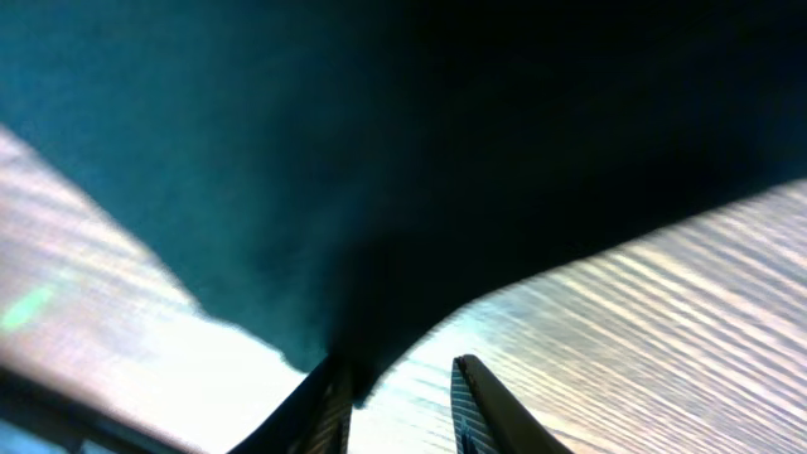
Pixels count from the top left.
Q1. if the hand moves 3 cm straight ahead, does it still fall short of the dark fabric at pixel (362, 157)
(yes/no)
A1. Yes.

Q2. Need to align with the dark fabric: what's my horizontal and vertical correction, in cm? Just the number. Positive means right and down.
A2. [-1.1, -4.0]

